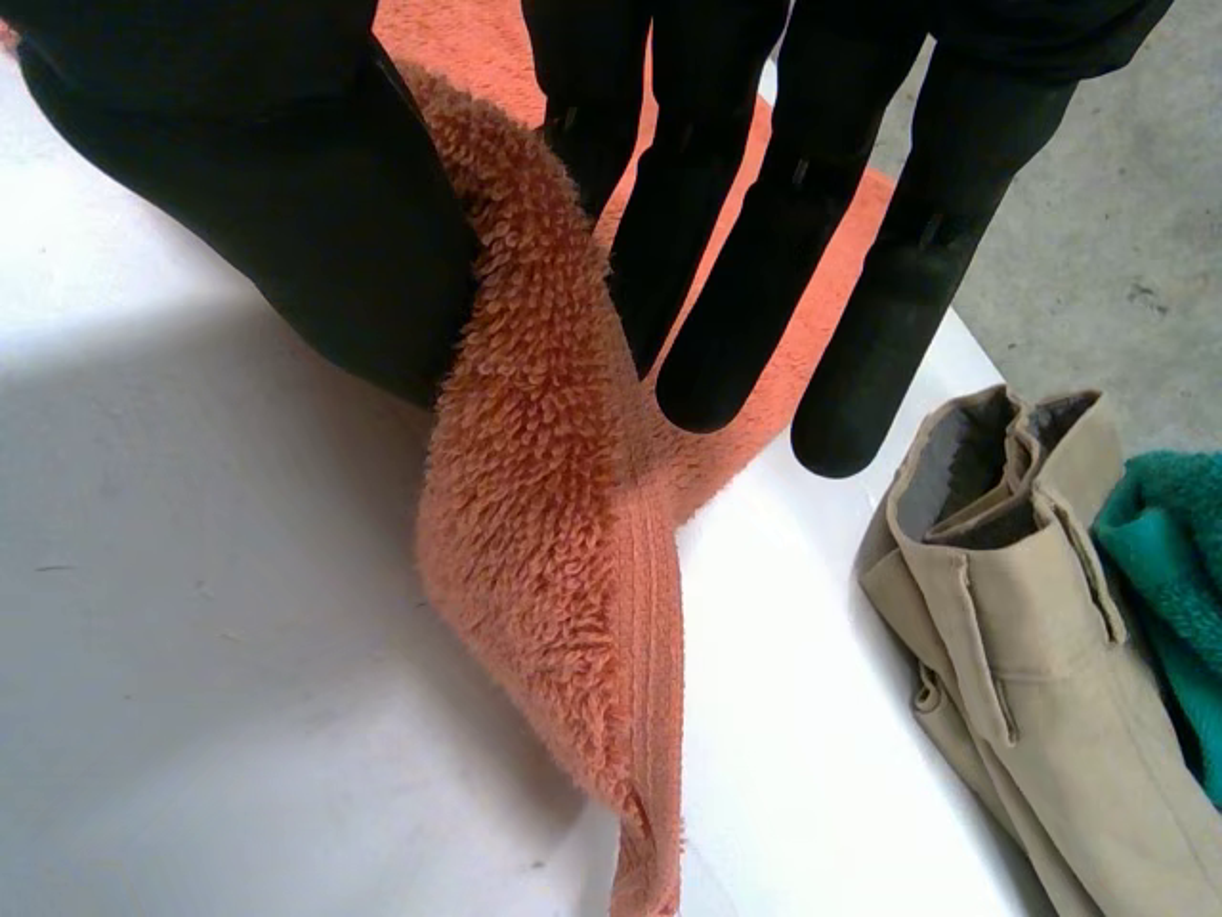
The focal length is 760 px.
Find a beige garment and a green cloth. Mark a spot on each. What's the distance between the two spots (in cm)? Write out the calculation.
Beige garment: at (1037, 698), depth ≈ 20.0 cm
Green cloth: at (1159, 520), depth ≈ 22.7 cm
Difference in the image plane ≈ 7.0 cm
Depth difference = 22.7 − 20.0 = 2.7 cm
Distance = √(difference in the image plane² + depth difference²) = √(7.0² + 2.7²) = 7.5 cm
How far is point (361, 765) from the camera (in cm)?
12.1
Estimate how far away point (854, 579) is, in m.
0.255
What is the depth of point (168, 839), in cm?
10.0
